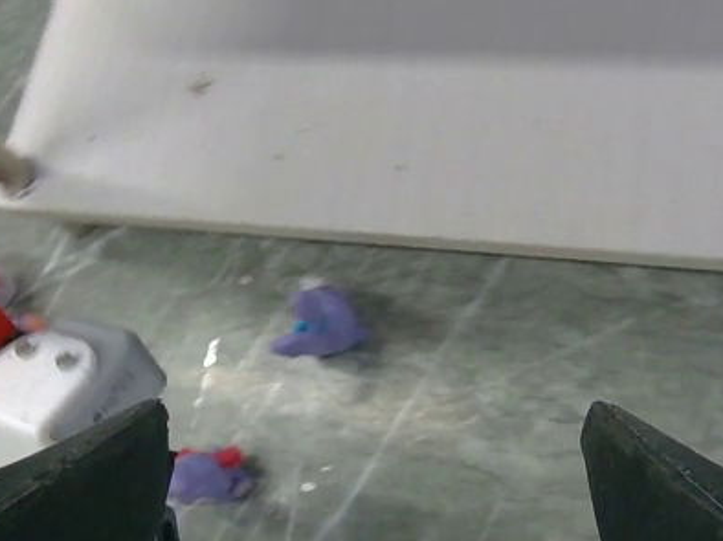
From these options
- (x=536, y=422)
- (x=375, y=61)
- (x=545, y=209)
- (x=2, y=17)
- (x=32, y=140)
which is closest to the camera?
(x=545, y=209)

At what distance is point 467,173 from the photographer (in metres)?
0.40

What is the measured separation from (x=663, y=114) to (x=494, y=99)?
9.0cm

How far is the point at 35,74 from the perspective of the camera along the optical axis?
505mm

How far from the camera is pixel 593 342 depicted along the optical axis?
40.8 centimetres

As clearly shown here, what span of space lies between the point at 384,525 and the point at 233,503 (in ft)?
0.31

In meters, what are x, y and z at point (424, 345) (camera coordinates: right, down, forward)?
(0.038, 0.046, 0.434)

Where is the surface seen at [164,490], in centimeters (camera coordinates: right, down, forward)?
(-4.0, 4.4, 14.4)

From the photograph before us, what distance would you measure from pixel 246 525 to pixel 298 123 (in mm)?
240

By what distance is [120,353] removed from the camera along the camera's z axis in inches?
9.06

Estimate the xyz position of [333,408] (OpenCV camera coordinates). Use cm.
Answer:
(-1.7, 8.4, 43.5)

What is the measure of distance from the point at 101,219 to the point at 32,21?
10.38 inches

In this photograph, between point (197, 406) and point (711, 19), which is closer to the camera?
point (711, 19)

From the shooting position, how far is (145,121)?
46.6 centimetres

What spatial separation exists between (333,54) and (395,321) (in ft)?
0.54

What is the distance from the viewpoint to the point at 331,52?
1.468 feet

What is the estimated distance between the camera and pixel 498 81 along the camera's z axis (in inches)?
16.14

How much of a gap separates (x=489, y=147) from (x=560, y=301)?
0.10 m

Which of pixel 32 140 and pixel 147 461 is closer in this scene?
pixel 147 461

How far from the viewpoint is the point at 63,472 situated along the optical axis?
0.10 meters

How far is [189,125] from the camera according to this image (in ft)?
1.50

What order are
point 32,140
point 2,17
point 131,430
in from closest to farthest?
point 131,430
point 32,140
point 2,17
